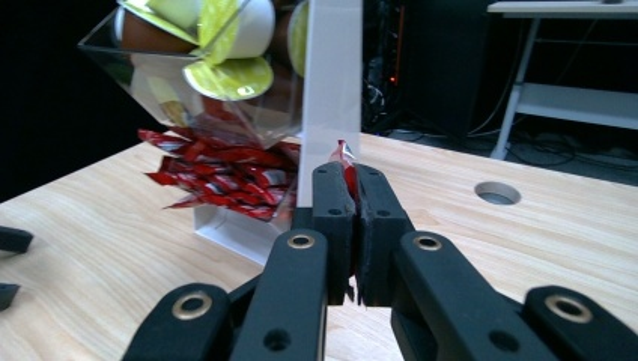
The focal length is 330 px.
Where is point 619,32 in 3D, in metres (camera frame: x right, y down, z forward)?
(1.302, -0.641, 1.411)

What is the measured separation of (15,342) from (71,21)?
0.874 metres

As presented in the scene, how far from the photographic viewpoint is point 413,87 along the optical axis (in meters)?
1.834

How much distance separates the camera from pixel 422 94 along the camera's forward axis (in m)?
1.777

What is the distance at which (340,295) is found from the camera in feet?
0.275

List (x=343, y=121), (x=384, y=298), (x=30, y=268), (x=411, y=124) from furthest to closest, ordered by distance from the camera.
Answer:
(x=411, y=124) > (x=30, y=268) > (x=343, y=121) > (x=384, y=298)

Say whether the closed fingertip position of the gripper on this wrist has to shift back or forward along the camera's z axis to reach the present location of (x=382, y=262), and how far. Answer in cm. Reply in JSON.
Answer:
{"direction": "back", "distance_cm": 3.2}

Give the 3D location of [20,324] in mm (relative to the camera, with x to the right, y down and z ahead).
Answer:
(-249, 120, 272)

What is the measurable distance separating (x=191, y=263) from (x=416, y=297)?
0.296m

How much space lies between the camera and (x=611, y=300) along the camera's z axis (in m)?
0.257

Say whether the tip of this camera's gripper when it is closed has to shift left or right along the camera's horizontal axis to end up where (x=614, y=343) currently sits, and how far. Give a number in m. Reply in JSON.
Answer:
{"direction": "right", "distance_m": 0.036}

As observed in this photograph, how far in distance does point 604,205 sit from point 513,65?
1.559 metres

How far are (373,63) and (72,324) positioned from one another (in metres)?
1.824

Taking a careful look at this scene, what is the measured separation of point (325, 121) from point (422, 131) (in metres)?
1.768

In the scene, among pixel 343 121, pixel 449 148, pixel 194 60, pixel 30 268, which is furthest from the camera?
pixel 449 148

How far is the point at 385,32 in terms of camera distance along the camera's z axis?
5.839 ft

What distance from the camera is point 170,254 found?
33.0cm

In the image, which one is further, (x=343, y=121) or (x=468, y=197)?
(x=468, y=197)

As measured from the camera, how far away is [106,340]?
25.4cm

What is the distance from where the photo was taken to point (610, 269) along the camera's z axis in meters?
0.281

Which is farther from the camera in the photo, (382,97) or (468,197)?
(382,97)

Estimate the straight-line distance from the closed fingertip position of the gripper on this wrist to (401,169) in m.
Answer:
0.347

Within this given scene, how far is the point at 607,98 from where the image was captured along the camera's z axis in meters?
1.483

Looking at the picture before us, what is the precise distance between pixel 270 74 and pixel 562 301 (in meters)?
0.196

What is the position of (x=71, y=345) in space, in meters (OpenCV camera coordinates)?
(-0.192, 0.128, 0.252)

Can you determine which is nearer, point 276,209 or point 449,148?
point 276,209

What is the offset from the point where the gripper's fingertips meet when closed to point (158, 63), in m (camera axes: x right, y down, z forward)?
(-0.103, -0.075, 0.080)
